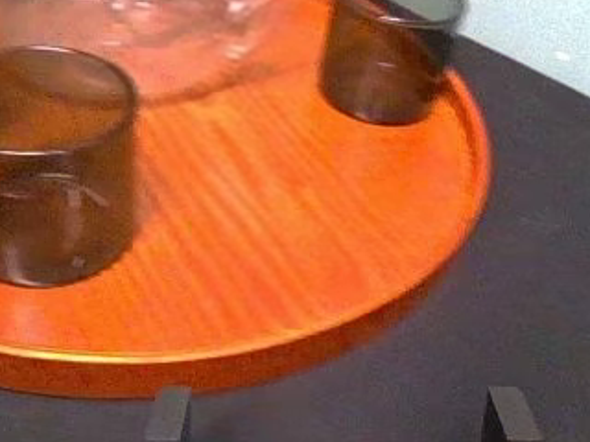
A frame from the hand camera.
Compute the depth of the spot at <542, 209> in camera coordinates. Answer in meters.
0.342 m
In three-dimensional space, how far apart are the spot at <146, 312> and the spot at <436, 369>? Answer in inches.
4.1 in
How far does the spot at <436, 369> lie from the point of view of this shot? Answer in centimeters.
26.0 cm
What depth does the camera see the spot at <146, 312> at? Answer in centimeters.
25.5 cm
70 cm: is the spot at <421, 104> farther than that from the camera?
no
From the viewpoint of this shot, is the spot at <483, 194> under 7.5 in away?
no
